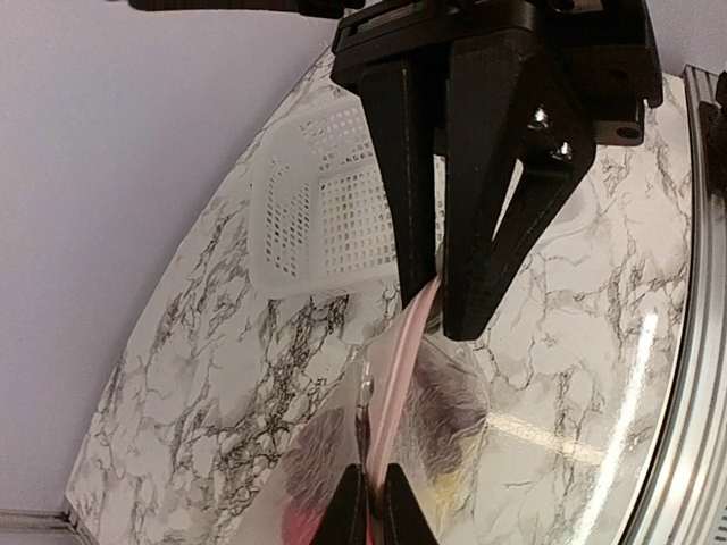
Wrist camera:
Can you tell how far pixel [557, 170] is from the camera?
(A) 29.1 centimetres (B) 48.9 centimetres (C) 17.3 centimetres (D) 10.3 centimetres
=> (D)
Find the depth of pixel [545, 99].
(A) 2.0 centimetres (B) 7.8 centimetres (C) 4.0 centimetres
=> (B)
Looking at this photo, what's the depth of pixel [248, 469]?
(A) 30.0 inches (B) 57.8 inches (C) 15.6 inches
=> (C)
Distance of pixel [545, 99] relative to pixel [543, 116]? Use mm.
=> 5 millimetres
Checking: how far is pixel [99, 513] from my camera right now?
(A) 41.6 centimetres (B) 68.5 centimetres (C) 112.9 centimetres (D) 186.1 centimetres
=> (A)
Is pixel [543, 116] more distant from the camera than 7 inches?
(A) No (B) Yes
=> (A)
